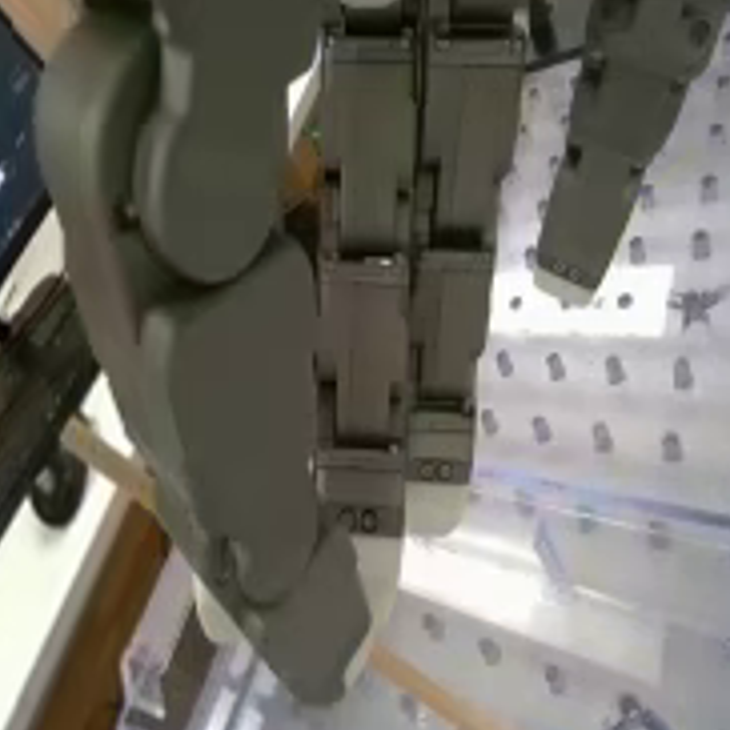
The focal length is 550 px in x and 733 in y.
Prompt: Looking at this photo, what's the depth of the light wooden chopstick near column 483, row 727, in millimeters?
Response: 191 millimeters.

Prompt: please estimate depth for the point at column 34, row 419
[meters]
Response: 0.649 meters.

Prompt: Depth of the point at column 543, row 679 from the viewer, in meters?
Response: 0.194 meters.

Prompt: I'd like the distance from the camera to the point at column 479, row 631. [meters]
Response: 0.213 meters.

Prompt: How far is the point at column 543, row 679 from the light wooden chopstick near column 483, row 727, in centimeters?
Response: 2.5 centimeters.

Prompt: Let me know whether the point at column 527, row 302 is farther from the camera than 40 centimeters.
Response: No.

